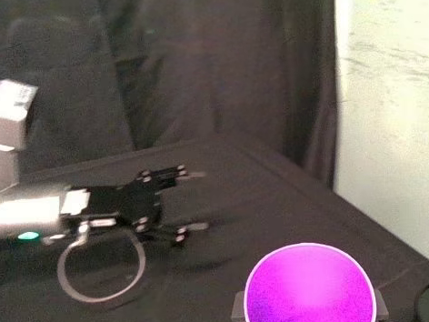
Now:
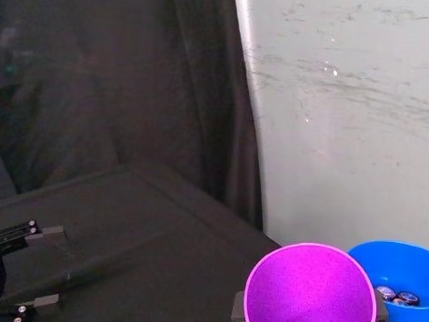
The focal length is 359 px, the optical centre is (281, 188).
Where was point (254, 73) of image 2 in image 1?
[343, 59]
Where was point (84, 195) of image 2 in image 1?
[189, 156]
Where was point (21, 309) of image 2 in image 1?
[180, 231]
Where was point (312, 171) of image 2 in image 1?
[390, 156]
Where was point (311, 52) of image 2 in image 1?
[406, 41]
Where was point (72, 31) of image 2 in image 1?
[193, 12]
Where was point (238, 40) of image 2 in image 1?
[332, 26]
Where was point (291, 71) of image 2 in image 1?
[382, 58]
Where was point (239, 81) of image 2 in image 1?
[328, 65]
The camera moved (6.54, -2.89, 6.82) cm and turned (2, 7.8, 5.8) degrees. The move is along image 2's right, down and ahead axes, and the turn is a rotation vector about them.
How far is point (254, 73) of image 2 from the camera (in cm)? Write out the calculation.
Match in image 1: (343, 59)
Lens distortion: small
Without the rotation = (343, 59) rotated by (-2, -7.8, -5.8) degrees = (281, 71)
Shift in x = 281 − 254 = 27 px
Pixels from centre = 281 − 281 = 0 px
Depth = (focal length × move right − pixels from centre × move ahead) / shift = (359 × 6.54 − 0 × 6.82) / 27 = (2347.86 − 0) / 27 = 2347.86 / 27 = 87.0 cm
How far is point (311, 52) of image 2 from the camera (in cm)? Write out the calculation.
Match in image 1: (406, 41)
Lens distortion: small
Without the rotation = (406, 41) rotated by (-2, -7.8, -5.8) degrees = (338, 51)
Shift in x = 338 − 311 = 27 px
Pixels from centre = 338 − 281 = 57 px
Depth = (focal length × move right − pixels from centre × move ahead) / shift = (359 × 6.54 − 57 × 6.82) / 27 = (2347.86 − 388.74) / 27 = 1959.12 / 27 = 72.6 cm
